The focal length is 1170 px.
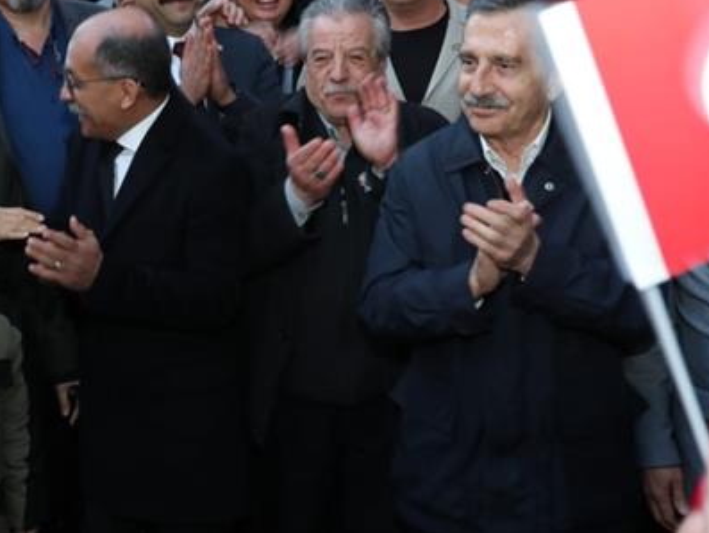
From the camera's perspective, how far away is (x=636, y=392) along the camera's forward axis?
8.74 ft

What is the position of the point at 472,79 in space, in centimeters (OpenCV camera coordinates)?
(23, -38, 247)

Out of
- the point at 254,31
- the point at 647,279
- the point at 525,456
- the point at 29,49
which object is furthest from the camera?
the point at 254,31

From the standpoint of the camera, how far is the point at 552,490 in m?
2.51

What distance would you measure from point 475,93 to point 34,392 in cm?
141

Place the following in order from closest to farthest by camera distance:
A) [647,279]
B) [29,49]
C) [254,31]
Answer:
[647,279], [29,49], [254,31]

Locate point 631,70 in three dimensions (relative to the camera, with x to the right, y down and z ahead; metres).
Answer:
(0.27, -0.20, 1.24)

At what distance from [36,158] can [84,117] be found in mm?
626

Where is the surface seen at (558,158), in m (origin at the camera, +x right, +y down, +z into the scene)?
(0.41, -0.23, 2.54)

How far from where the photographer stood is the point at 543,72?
8.14ft

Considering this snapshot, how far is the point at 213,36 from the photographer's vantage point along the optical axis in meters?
3.74

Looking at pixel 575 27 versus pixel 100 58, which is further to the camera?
pixel 100 58

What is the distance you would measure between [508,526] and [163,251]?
1033 mm

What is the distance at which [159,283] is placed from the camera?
9.04ft

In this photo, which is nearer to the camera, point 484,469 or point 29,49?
point 484,469

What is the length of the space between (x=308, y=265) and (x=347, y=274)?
0.11 meters

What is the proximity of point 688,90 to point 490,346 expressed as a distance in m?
1.31

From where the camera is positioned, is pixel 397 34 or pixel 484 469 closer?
pixel 484 469

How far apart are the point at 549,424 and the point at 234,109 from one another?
165 cm

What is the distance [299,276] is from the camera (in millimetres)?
2983

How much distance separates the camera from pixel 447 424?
8.52ft

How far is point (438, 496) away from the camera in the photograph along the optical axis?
8.56ft

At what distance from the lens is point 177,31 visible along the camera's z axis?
13.4 feet
